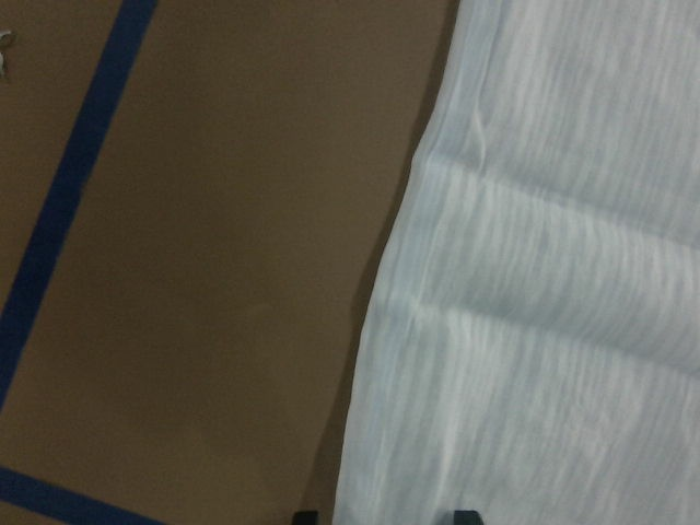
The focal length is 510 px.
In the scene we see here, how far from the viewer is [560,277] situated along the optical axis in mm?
160

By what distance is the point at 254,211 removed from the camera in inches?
6.20

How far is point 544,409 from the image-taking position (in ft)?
0.525

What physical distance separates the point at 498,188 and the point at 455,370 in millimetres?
58

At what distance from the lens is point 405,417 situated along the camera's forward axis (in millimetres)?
158

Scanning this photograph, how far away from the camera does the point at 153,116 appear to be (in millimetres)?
156

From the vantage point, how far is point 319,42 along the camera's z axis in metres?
0.158

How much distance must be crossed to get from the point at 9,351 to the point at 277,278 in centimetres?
8.4

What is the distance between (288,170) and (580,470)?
13.2 cm

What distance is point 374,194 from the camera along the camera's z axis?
0.159 m

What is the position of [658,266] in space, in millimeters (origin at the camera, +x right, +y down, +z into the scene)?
(98, 0, 162)

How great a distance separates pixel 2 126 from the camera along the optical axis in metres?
0.154

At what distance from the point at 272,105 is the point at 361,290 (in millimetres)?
64

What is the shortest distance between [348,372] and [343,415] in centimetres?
1.3

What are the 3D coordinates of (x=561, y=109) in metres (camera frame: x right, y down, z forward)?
(0.067, -0.049, 0.160)

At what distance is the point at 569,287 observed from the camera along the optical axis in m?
0.160

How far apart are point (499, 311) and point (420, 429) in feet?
0.145

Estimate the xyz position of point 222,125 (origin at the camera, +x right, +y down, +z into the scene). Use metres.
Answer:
(-0.039, -0.043, 0.157)
